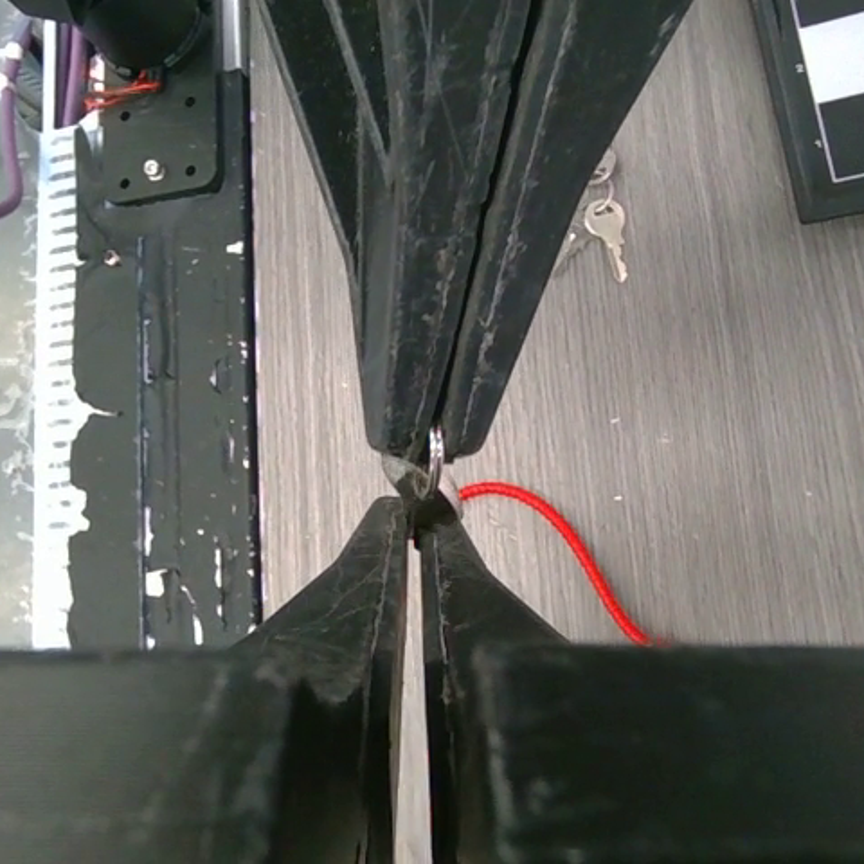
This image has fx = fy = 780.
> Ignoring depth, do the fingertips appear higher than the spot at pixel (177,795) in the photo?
Yes.
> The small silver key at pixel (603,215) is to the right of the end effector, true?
yes
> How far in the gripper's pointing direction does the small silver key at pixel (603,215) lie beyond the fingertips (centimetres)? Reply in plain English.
That'd be 22.6cm.
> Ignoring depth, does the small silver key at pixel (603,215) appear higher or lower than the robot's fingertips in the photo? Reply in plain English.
The small silver key at pixel (603,215) is higher in the photo.
